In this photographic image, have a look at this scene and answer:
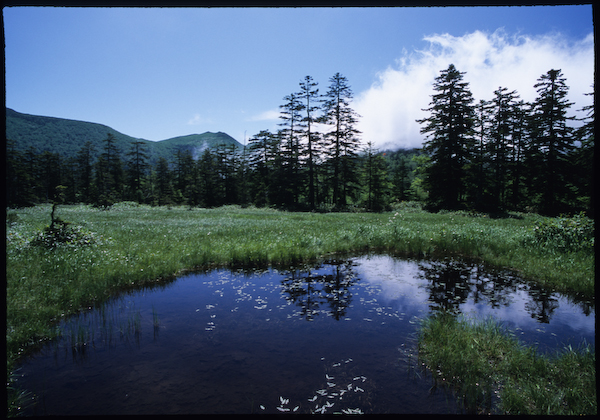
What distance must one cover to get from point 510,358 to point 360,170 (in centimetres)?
5006

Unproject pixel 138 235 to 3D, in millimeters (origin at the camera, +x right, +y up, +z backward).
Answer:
(-8216, -1297, -13883)

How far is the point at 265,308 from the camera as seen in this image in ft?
23.2

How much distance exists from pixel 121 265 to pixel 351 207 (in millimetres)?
35832

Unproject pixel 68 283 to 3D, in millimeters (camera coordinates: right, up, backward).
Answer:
(-6008, -1907, -7082)

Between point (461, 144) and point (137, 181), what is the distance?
76700 mm

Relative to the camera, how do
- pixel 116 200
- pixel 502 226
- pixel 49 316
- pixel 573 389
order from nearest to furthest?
pixel 573 389 → pixel 49 316 → pixel 502 226 → pixel 116 200

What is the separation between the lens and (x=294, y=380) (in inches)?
165

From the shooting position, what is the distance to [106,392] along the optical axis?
388 centimetres

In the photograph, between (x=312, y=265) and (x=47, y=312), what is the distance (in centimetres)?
817

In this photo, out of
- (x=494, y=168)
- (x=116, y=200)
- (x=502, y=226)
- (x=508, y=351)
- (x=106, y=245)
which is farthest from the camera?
(x=116, y=200)

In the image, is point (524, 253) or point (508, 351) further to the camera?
point (524, 253)

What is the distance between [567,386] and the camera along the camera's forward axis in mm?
3758

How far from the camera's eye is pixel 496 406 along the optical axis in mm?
3551

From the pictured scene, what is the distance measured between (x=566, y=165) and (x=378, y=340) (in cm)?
4109

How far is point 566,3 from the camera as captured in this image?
6.14 feet

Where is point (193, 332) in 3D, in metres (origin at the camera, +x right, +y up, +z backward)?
(-2.22, -2.56, -5.70)

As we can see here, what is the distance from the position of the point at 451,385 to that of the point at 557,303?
18.6ft

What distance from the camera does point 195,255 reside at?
1114cm

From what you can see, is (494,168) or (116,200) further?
(116,200)

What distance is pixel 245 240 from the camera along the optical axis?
13.7 metres

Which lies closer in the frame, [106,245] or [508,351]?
[508,351]

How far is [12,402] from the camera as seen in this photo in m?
3.44
